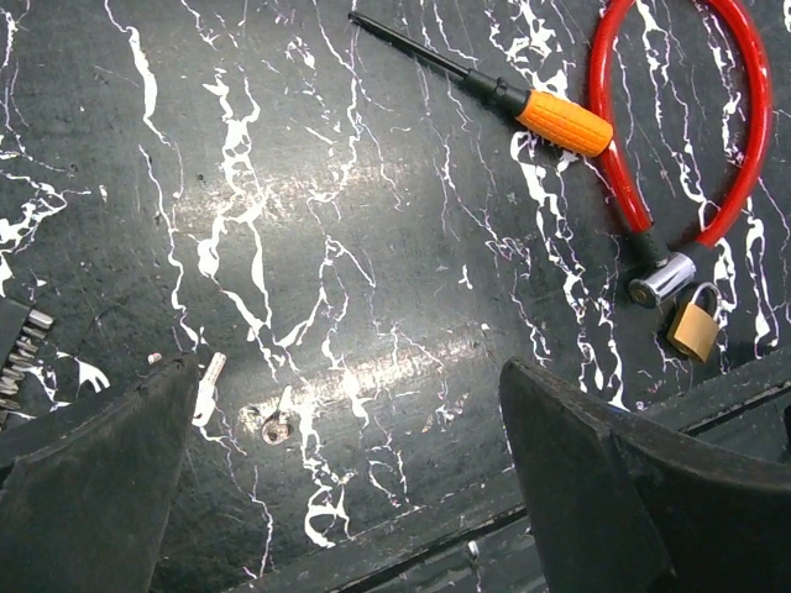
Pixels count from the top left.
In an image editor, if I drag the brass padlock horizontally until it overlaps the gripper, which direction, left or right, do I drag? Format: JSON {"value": "left"}
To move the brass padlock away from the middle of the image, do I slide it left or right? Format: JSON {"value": "right"}
